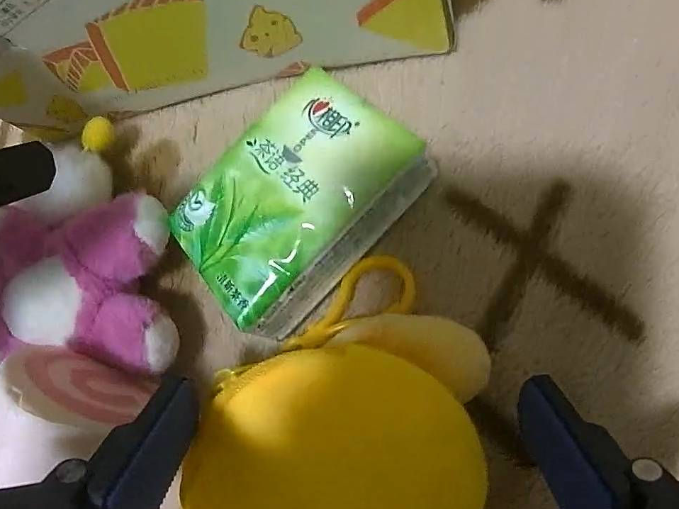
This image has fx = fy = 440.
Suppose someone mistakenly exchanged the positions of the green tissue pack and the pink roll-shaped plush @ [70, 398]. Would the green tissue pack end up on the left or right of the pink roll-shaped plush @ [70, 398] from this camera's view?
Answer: left
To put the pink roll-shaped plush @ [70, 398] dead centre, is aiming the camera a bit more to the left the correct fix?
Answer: yes
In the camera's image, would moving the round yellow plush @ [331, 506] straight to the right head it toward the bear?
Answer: no
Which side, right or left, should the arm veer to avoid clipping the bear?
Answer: right
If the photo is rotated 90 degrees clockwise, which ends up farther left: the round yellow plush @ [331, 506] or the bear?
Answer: the round yellow plush
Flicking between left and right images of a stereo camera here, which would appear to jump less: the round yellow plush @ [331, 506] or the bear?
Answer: the bear
